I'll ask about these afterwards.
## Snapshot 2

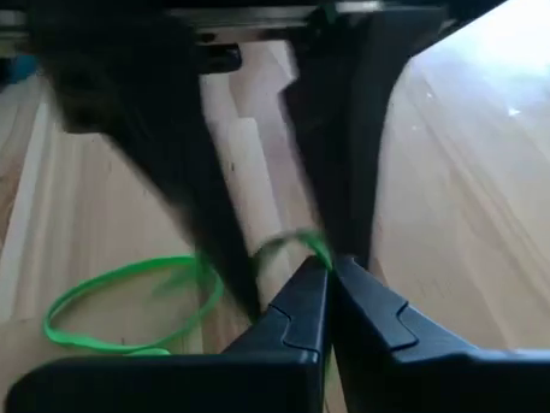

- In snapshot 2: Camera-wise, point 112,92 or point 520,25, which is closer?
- point 112,92
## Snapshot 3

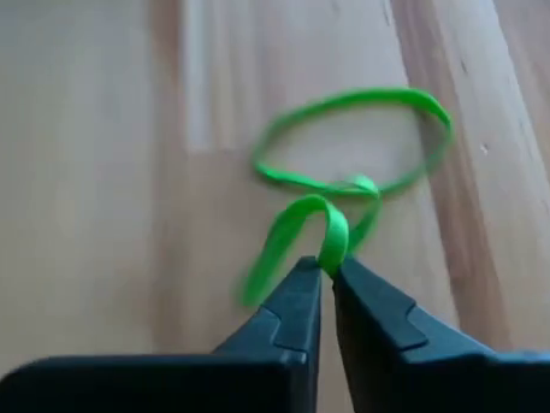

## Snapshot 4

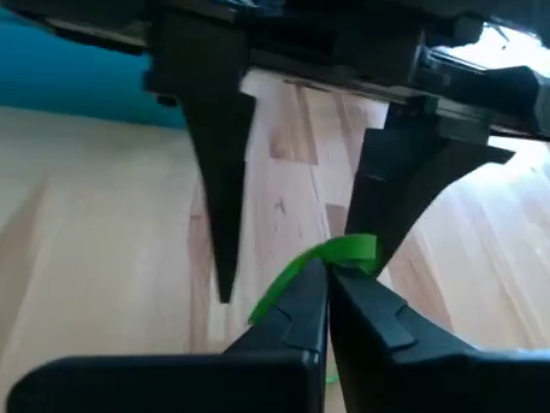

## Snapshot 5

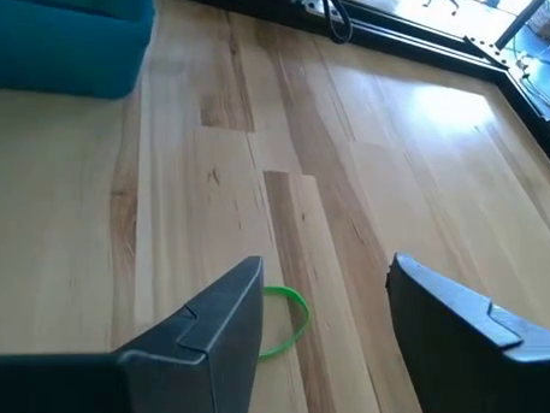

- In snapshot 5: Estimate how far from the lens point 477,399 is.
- 6.2 cm
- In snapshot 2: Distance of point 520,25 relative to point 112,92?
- 39.0 cm
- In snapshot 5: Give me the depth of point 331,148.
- 34.2 cm
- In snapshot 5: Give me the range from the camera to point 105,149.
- 25.9 cm
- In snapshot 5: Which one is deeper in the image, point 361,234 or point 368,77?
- point 368,77
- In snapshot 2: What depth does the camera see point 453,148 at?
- 24.2 cm
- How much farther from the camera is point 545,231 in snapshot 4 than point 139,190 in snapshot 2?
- 17.2 cm
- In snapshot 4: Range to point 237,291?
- 24.0 cm
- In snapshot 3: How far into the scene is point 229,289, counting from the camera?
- 12.7 cm
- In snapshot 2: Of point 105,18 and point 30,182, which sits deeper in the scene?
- point 30,182
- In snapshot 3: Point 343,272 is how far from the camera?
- 9.1 cm
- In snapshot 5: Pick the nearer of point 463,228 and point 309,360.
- point 309,360
